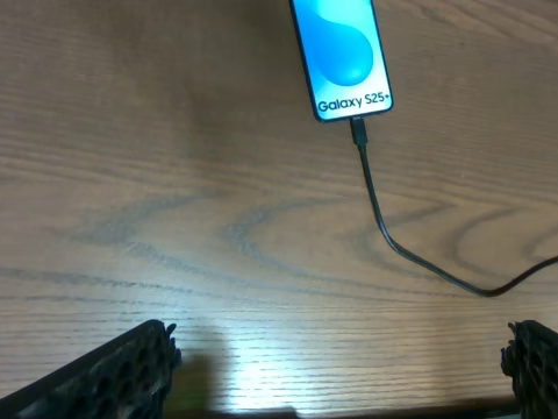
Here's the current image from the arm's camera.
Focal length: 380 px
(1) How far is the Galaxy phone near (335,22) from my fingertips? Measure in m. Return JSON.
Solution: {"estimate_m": 0.310}
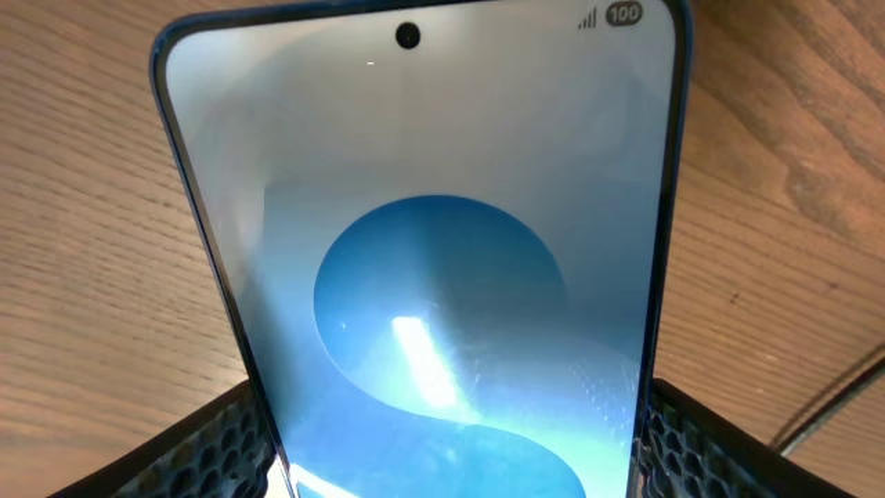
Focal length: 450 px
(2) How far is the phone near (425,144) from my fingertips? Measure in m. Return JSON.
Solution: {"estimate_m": 0.056}
